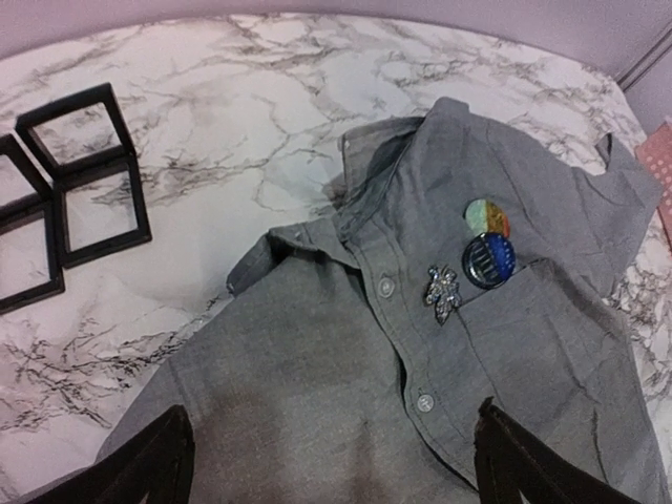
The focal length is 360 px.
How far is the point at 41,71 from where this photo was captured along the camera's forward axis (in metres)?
0.246

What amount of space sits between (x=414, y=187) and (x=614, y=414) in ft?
0.966

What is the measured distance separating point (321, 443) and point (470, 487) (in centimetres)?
11.2

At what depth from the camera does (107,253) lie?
207 millimetres

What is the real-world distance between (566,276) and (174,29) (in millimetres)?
447

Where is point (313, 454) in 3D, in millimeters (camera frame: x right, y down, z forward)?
(-11, 119, 182)

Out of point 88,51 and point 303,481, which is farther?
point 88,51

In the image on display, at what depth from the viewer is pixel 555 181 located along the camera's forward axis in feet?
1.079

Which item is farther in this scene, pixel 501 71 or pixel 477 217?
pixel 501 71

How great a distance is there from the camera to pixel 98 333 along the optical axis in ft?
0.623

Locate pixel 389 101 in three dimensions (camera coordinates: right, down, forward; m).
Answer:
(0.052, -0.134, 0.311)

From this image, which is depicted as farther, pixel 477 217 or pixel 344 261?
pixel 477 217

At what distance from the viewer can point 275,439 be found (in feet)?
0.573

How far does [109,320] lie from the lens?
0.195 metres

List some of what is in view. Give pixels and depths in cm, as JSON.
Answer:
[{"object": "round blue badge", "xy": [490, 259], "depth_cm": 25.1}, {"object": "garment", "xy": [306, 390], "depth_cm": 18.3}, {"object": "silver leaf-shaped brooch", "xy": [441, 291], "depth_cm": 23.6}, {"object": "round multicoloured badge", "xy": [488, 217], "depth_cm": 26.6}]

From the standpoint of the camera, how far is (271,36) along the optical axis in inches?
12.36

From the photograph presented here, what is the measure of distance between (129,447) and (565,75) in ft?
2.094

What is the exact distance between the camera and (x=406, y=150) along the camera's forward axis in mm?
241
